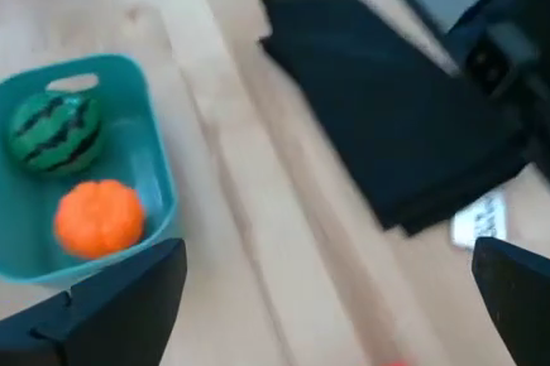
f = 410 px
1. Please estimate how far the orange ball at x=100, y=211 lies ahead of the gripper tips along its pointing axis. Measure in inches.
5.0 inches
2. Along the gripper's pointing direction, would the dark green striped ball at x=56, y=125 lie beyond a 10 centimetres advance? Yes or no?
Yes
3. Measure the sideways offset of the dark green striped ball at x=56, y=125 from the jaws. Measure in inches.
Left by 6.3 inches
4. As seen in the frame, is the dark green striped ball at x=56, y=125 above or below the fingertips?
Above
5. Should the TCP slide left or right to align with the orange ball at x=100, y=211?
Left
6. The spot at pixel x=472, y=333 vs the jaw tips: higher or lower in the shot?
Lower
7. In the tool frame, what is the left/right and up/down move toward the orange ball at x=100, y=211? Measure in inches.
Left by 5.0 inches, down by 1.6 inches
